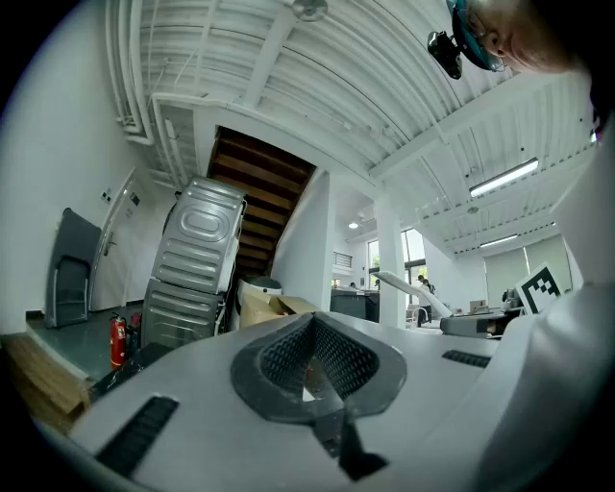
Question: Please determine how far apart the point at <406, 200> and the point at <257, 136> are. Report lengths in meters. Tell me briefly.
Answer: Around 2.55 m.

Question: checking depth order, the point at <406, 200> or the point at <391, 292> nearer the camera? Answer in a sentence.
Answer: The point at <391, 292> sits closer.

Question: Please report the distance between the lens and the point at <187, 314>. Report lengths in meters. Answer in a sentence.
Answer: It's about 0.72 m away.

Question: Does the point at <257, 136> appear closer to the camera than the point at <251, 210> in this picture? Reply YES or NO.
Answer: YES.

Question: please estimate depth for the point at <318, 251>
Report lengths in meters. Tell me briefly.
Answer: Somewhere near 1.43 m.

